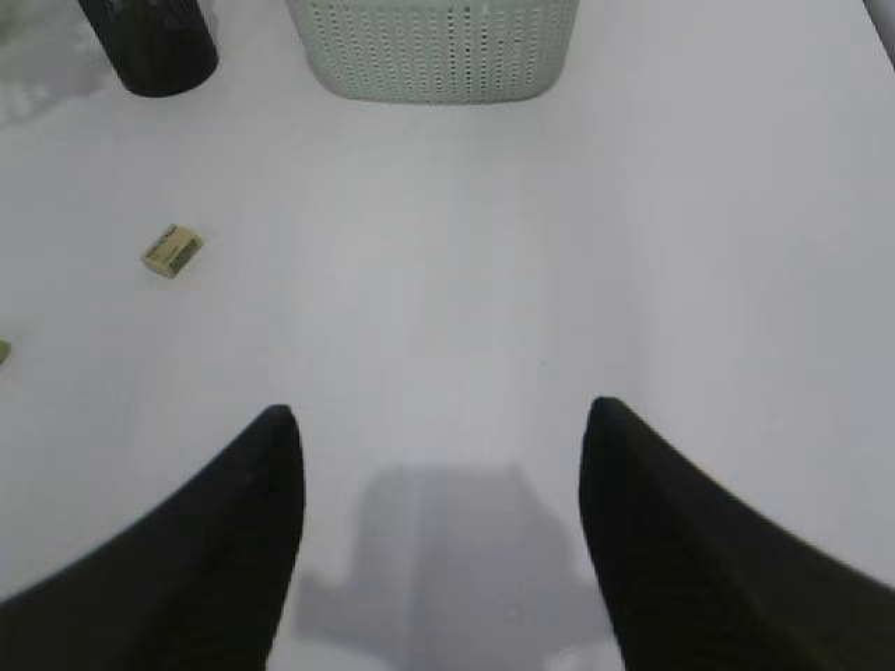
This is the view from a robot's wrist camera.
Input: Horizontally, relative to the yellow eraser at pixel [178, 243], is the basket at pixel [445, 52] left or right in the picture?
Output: right
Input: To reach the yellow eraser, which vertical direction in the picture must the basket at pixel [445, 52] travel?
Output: down
